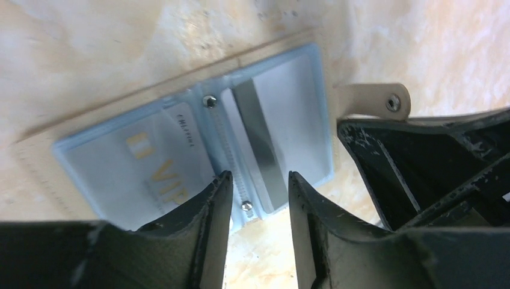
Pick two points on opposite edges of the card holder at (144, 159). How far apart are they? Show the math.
True span ≈ 14.8 cm
Edges: (92, 207), (327, 110)
Span in pixels = √((327 - 92)² + (207 - 110)²) = 254 px
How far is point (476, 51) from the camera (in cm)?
25.0
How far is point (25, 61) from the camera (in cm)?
9.6
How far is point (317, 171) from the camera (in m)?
0.19
